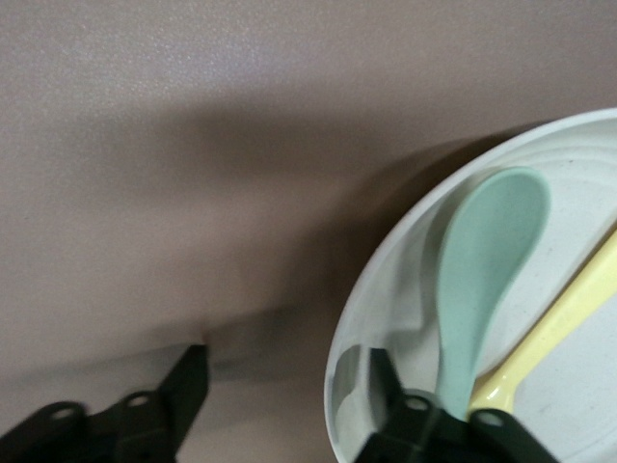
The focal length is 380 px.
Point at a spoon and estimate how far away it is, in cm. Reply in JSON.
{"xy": [496, 227], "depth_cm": 14.0}
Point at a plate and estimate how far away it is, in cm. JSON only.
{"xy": [566, 400], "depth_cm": 19.2}
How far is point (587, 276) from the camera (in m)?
0.162
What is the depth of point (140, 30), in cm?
11.4
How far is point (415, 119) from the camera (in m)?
0.136
